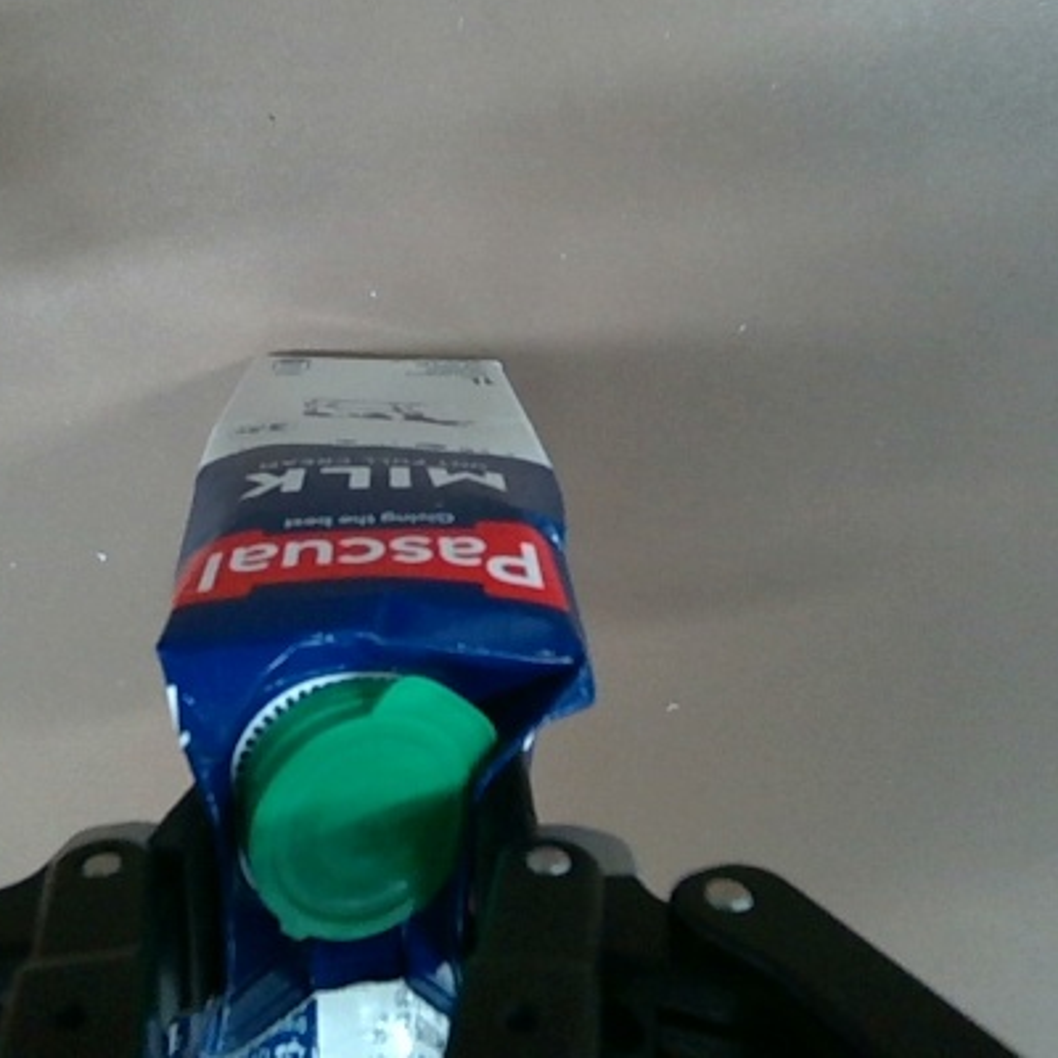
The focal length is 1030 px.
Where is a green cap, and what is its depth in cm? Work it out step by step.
Position in the image: (353, 781)
Edge pixels: (306, 938), (390, 679)
Apparent span = sqrt((390 - 306)**2 + (938 - 679)**2) = 272 px
Real span ~ 3.2 cm
Depth = focal length * real span / apparent span = 1030 * 3.2 / 272 = 12.1 cm
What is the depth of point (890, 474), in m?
0.316
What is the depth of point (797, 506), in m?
0.318
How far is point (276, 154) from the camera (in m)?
0.293
